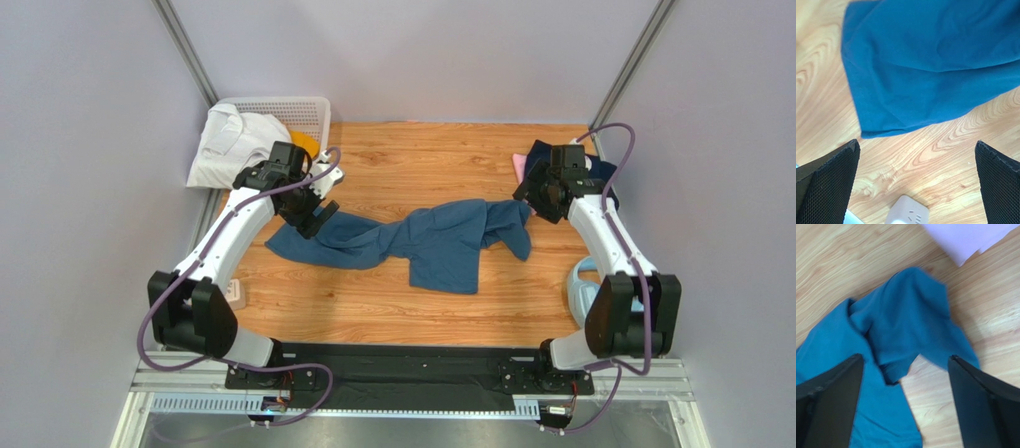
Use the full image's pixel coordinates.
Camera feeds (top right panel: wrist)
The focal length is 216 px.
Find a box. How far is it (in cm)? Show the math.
Pixel: (907, 219)
Opposite edges: (887, 214), (929, 214)
Size in the image = 929 - 887 = 42 px
Actual size ≈ 6.8 cm
Distance from the camera = focal length × actual size / size in the image = 216 × 6.8 / 42 = 35.0 cm
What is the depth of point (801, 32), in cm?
27.7
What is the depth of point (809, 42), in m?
0.281
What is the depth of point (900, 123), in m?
0.301
